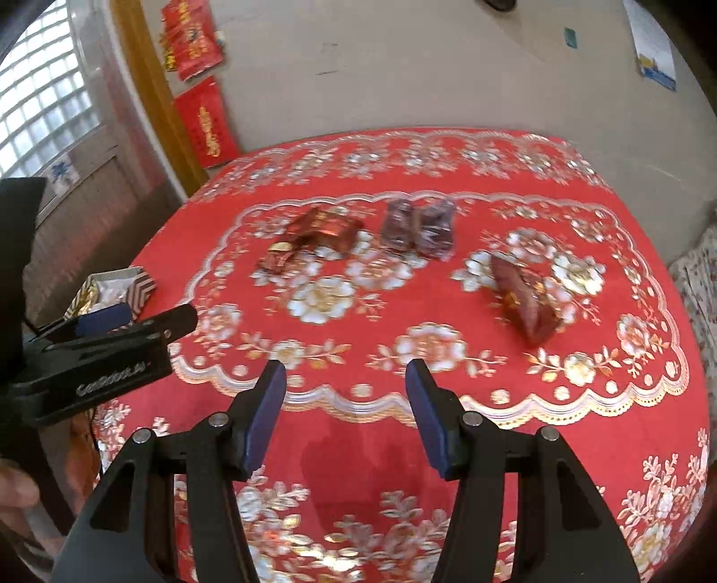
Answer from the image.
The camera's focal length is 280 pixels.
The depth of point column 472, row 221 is 27.4 cm.
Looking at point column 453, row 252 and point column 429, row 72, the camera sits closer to point column 453, row 252.
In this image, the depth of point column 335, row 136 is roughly 55.4 cm.
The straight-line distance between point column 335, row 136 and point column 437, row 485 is 63.9 cm.
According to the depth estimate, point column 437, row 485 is 13.0 cm from the camera.
